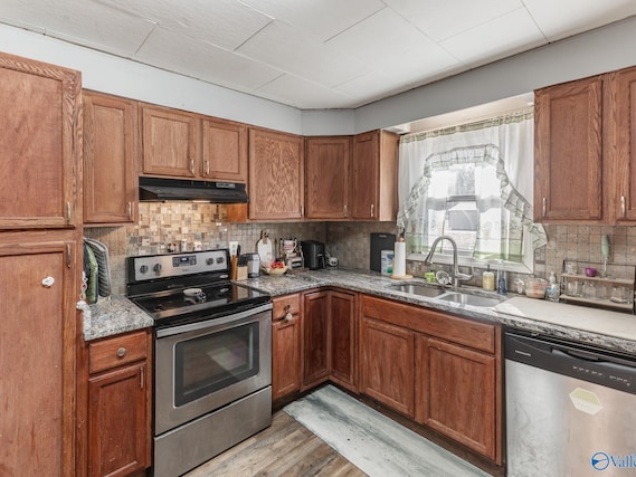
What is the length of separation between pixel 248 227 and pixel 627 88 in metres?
2.64

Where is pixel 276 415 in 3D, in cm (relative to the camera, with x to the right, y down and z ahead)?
(-32, 134, 249)

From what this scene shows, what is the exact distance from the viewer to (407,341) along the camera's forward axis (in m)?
2.30

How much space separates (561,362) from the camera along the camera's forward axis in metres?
1.67

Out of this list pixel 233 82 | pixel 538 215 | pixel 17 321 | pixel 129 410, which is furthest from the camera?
pixel 233 82

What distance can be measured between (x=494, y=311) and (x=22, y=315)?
240 centimetres

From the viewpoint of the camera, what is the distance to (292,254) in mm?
3267

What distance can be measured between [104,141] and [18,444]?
161cm

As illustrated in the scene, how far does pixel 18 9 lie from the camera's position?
153 cm

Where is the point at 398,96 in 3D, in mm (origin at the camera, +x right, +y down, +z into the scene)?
(661, -1180, 2763)

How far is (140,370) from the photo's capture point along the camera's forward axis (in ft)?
5.72

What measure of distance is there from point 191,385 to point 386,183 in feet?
7.26

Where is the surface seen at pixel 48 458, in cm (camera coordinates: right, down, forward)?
(-127, 103, 148)

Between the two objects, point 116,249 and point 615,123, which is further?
point 116,249

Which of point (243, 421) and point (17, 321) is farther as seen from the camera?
point (243, 421)

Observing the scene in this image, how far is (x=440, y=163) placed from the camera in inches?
111

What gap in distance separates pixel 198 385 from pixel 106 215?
1.19 m

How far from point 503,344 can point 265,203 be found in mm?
1961

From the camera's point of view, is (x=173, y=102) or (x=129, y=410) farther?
(x=173, y=102)

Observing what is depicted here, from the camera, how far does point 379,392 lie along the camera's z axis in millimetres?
2490

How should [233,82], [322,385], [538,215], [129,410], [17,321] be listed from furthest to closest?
1. [322,385]
2. [233,82]
3. [538,215]
4. [129,410]
5. [17,321]

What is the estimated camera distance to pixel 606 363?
157 centimetres

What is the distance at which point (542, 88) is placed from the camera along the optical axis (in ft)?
6.65
